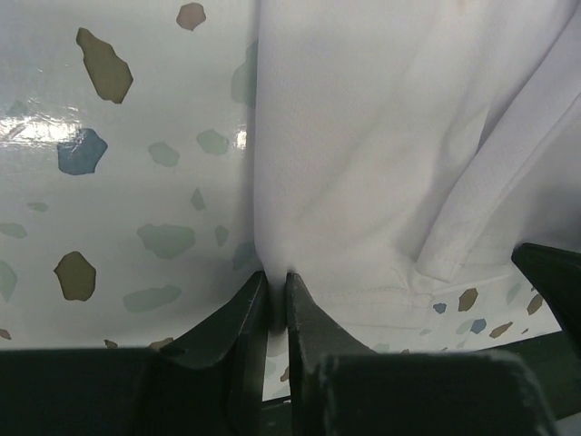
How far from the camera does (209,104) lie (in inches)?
4.43

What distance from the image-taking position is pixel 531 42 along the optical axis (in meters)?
0.14

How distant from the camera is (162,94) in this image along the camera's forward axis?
0.11 metres

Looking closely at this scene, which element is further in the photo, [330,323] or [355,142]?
[355,142]

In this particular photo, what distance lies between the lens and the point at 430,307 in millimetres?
201

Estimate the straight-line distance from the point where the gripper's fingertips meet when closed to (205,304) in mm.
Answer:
31

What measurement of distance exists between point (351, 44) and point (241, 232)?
0.08m

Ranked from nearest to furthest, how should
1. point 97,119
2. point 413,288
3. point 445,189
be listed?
point 97,119 → point 445,189 → point 413,288

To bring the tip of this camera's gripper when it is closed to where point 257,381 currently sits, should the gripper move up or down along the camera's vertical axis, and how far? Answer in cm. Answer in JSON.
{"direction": "down", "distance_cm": 2.7}

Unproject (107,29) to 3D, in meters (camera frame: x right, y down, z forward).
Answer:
(-0.051, -0.052, 0.095)

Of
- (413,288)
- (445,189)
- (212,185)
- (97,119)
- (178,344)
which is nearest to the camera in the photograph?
(178,344)

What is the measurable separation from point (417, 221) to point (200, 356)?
0.12 meters

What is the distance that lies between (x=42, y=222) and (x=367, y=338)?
0.16m

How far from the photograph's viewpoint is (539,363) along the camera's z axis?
28.3cm

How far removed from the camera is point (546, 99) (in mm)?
144

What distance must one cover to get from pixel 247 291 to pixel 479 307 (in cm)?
16.9

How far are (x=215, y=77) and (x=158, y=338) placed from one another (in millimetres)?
105

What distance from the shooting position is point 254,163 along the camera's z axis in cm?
12.4

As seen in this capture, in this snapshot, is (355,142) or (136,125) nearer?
(136,125)

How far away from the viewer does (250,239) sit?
14.0 cm

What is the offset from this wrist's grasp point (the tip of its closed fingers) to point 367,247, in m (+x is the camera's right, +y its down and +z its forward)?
(0.040, -0.013, 0.009)

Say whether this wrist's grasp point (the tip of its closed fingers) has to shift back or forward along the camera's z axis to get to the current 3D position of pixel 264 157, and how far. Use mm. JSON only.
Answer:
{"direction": "back", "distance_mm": 25}

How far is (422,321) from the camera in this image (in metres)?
0.20

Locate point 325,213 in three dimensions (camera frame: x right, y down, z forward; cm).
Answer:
(1.2, -0.3, 14.2)

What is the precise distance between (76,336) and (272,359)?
87 mm

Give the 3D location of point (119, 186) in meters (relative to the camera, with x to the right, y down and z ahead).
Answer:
(-0.057, -0.011, 0.114)

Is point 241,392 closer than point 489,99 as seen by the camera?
Yes
